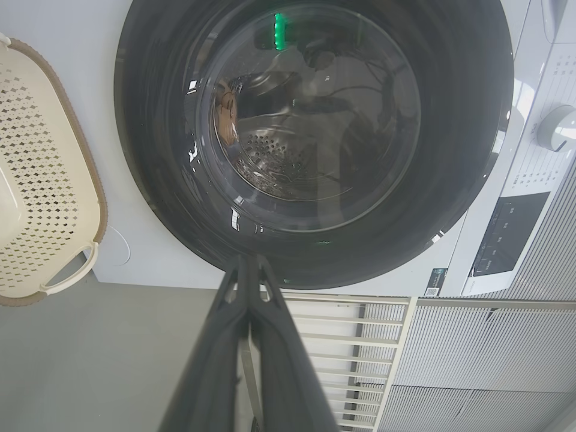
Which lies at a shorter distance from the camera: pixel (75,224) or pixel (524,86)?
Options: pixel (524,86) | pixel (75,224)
pixel (524,86)
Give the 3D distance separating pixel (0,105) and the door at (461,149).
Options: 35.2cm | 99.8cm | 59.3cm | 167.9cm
59.3cm
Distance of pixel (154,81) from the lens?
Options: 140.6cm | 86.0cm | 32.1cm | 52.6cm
32.1cm
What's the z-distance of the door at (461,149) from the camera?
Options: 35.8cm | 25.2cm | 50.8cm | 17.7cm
35.8cm
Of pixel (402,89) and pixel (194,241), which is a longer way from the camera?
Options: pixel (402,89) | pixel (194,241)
pixel (194,241)
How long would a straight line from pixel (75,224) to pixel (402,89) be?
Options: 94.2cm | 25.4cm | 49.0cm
49.0cm
